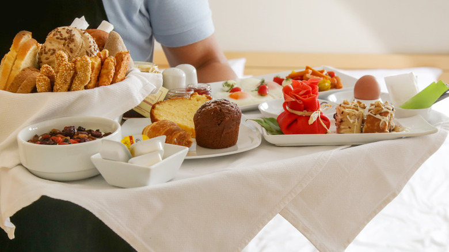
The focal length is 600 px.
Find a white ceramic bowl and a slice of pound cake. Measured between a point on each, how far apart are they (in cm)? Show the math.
White ceramic bowl: at (67, 153), depth ~ 75.7 cm
Slice of pound cake: at (179, 111), depth ~ 100.5 cm
Gap in the image plane ~ 13.7 cm
Depth gap = 100.5 - 75.7 = 24.8 cm
Distance = sqrt(gap in the image plane**2 + depth gap**2) = sqrt(13.7**2 + 24.8**2) = 28.3 cm
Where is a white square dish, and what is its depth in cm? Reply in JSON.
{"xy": [141, 172], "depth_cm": 74.9}
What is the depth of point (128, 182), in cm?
76.4
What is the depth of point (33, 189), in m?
0.744
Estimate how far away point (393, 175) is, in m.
0.875
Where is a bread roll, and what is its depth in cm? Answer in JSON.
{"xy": [67, 45], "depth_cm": 85.6}
